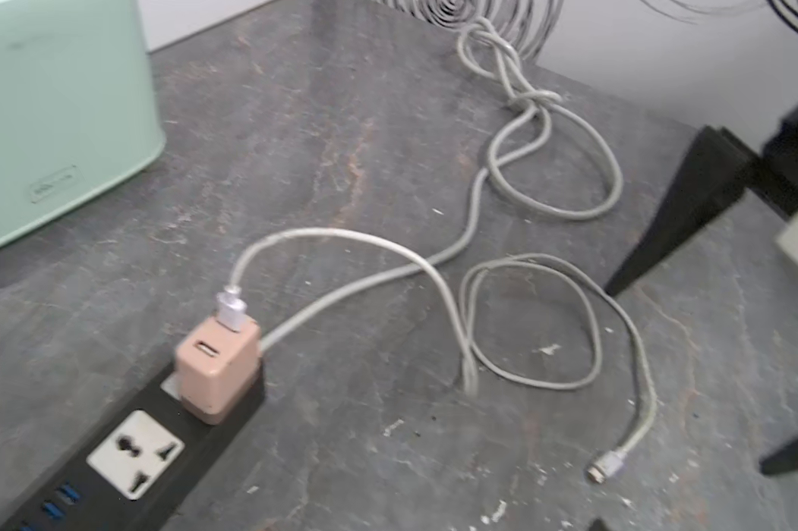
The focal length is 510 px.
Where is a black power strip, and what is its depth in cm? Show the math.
Location: (74, 507)
Opposite edges: (82, 442), (166, 521)
Apparent span = √((166 - 82)² + (521 - 442)²) = 115 px
Real span ≈ 5.7 cm
Distance = focal length × real span / apparent span = 510 × 5.7 / 115 = 25.3 cm
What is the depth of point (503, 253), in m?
0.43
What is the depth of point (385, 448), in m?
0.31
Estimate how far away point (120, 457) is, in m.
0.26
